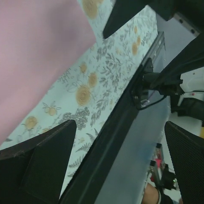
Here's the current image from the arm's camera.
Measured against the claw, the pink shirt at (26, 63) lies left.
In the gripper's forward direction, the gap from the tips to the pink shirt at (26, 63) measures 10 centimetres.
